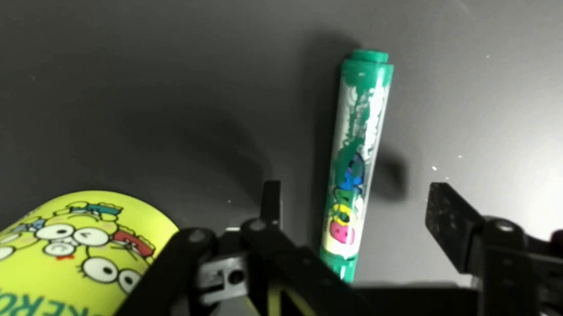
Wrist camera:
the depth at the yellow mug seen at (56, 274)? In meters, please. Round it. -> 0.11 m or so.
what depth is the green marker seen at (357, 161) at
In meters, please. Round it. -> Maybe 0.15 m.
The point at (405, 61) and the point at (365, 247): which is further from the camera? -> That's the point at (365, 247).
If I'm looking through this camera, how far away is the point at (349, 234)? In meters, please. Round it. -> The point at (349, 234) sits about 0.16 m away.
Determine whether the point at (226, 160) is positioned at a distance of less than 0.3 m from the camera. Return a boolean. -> True
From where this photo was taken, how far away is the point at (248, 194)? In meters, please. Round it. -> I'd estimate 0.17 m.
